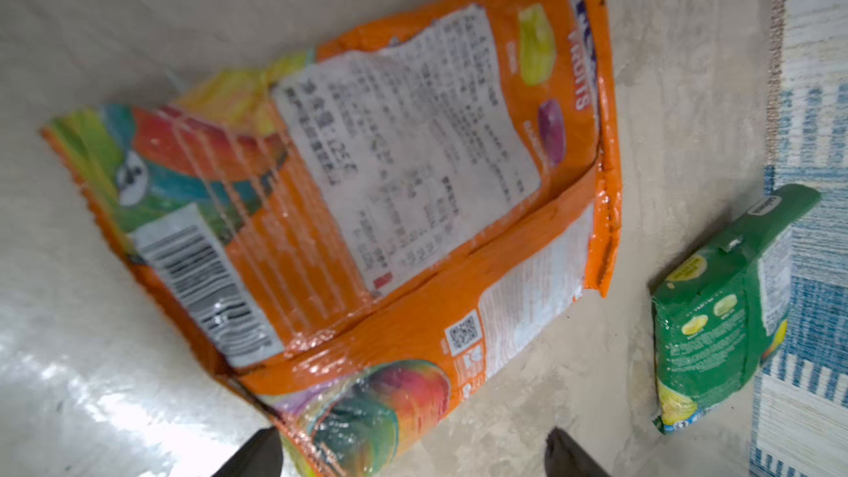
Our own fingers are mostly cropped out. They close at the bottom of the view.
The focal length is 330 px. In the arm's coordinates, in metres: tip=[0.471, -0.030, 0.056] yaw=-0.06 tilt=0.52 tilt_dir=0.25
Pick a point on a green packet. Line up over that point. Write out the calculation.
Green packet: pixel (722, 298)
Where the gripper would land: (389, 419)
Offset right in the picture ≈ 0.233 m
Offset up in the picture ≈ -0.009 m (measured parallel to the ground, though from here the point appears above the landing spot)
Picture right, in the arm's axes = (cos(yaw), sin(yaw)) = (cos(-0.06), sin(-0.06)) = (0.998, -0.060)
Picture up, in the arm's axes = (-sin(yaw), cos(yaw)) = (0.060, 0.998)
Move = offset right × picture right + offset up × picture up = 0.233 × (0.998, -0.060) + (-0.009) × (0.060, 0.998) = (0.232, -0.023) m
Goal = tip + move = (0.471, -0.030) + (0.232, -0.023) = (0.703, -0.053) m
Length of the move = √(0.232² + (-0.023)²) = 0.233 m
Lined up already (within 0.02 m)? 0.233 ≥ 0.02, so no
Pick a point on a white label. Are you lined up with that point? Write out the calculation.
White label: pixel (411, 148)
Where the gripper would land: (389, 419)
Offset right in the picture ≈ 0.005 m
Offset up in the picture ≈ 0.076 m
Picture right, in the arm's axes = (cos(yaw), sin(yaw)) = (cos(-0.06), sin(-0.06)) = (0.998, -0.060)
Picture up, in the arm's axes = (-sin(yaw), cos(yaw)) = (0.060, 0.998)
Move = offset right × picture right + offset up × picture up = 0.005 × (0.998, -0.060) + 0.076 × (0.060, 0.998) = (0.010, 0.076) m
Goal = tip + move = (0.471, -0.030) + (0.010, 0.076) = (0.481, 0.046) m
Length of the move = √(0.010² + 0.076²) = 0.077 m
Lined up (within 0.02 m)? 0.077 ≥ 0.02, so no
